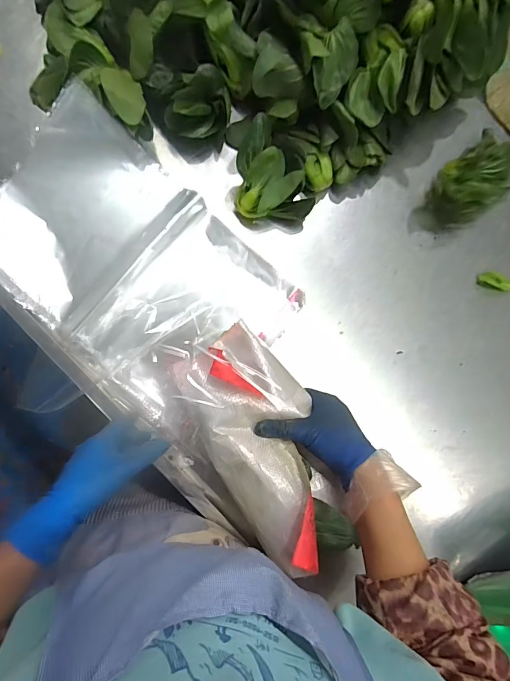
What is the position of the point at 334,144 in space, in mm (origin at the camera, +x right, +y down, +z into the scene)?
(94, -233, 528)

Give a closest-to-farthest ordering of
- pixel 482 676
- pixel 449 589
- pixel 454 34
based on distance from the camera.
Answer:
1. pixel 482 676
2. pixel 449 589
3. pixel 454 34

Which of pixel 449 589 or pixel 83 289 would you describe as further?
pixel 83 289

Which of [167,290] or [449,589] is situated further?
[167,290]

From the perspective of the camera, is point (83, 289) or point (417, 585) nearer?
point (417, 585)

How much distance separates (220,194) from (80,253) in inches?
7.86

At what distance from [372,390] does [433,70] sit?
0.363 m

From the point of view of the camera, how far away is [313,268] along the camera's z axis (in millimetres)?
533

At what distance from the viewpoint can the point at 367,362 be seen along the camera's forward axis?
53.9cm

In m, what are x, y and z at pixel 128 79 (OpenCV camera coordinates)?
(-0.154, -0.300, 0.492)

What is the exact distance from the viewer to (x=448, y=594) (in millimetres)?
331

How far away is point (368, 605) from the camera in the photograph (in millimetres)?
344

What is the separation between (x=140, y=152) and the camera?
0.525 m

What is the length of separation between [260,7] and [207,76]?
0.291ft

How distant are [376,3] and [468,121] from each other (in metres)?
0.219

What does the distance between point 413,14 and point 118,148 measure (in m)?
0.363

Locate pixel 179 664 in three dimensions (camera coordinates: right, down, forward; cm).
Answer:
(-4.2, 18.3, 18.4)

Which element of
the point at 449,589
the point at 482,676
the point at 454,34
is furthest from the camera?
the point at 454,34

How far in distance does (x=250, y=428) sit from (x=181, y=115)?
0.378m

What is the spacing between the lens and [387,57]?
480mm

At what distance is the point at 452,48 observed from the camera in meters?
0.480

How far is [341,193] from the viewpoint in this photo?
55.0 cm

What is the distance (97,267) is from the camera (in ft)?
1.591
